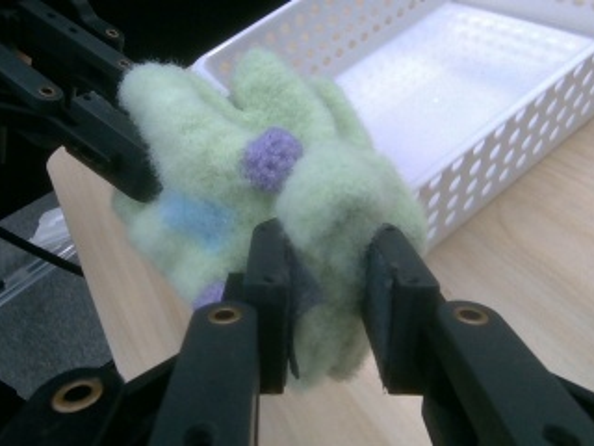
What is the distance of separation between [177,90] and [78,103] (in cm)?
5.0

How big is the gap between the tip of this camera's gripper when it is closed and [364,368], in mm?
133

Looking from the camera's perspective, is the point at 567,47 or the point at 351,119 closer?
the point at 351,119

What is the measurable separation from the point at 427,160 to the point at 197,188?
0.235 meters

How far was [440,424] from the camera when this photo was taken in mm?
68

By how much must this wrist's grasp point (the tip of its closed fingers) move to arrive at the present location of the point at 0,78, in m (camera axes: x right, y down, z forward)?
(-0.101, -0.053, 0.014)

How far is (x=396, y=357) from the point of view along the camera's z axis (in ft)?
0.252

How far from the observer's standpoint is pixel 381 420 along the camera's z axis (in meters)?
0.203

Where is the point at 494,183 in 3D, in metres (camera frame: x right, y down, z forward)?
(0.112, -0.023, 0.232)

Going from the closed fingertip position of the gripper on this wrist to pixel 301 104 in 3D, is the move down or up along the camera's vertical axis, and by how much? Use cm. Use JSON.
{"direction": "up", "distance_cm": 3.8}

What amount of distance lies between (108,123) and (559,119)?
23.2 cm

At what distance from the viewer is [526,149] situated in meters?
0.227

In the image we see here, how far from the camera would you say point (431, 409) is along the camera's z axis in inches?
2.80

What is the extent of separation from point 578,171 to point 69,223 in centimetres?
40.0

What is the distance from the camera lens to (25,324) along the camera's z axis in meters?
1.193

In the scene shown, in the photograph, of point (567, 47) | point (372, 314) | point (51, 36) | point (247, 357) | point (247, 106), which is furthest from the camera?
point (567, 47)

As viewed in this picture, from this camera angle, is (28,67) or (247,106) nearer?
(247,106)

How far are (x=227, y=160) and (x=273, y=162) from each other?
11mm

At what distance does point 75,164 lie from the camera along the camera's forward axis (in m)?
0.416

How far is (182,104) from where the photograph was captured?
100 mm

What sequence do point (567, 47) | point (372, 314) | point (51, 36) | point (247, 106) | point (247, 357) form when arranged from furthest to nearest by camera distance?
point (567, 47)
point (51, 36)
point (247, 106)
point (372, 314)
point (247, 357)

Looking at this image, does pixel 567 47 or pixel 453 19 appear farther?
pixel 453 19

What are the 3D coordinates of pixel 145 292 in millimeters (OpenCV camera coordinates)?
(-111, 51, 291)

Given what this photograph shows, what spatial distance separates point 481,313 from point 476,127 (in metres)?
0.268

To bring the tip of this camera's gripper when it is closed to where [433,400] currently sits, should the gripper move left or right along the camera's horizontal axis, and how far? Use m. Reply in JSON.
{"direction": "right", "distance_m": 0.018}

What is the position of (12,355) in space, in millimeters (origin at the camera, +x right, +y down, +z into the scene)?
(-824, 384, 1133)

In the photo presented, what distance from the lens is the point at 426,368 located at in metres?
0.074
